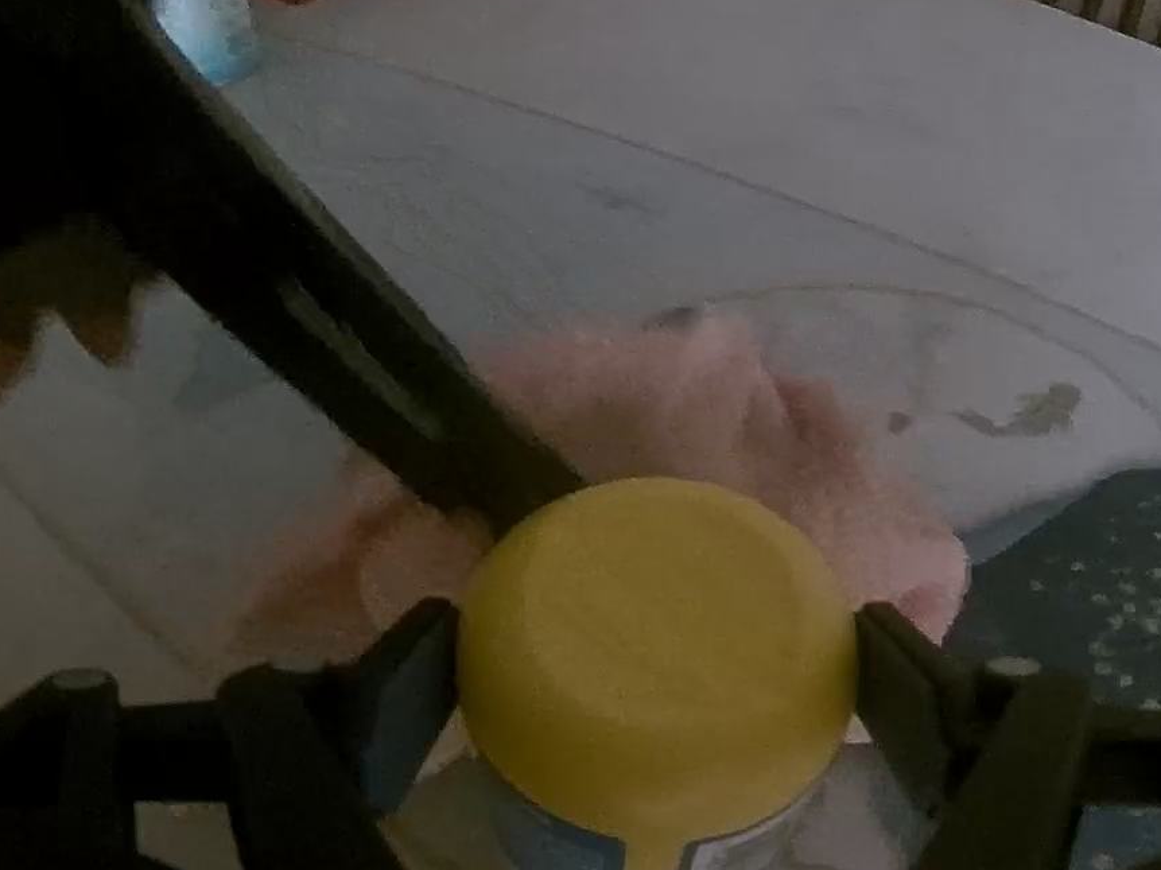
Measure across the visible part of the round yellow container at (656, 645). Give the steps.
True span ≈ 4.5 cm
Opposite edges: (459, 689), (854, 689)
Span in the image = 854 - 459 = 395 px
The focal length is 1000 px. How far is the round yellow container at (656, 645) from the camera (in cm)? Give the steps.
Depth = focal length × true span / span in the image = 1000 × 4.5 / 395 = 11.4 cm
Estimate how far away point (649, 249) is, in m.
0.38
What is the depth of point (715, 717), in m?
0.10
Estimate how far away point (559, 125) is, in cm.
45.1
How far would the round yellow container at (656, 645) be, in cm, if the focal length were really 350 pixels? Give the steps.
Depth = focal length × true span / span in the image = 350 × 4.5 / 395 = 4.0 cm
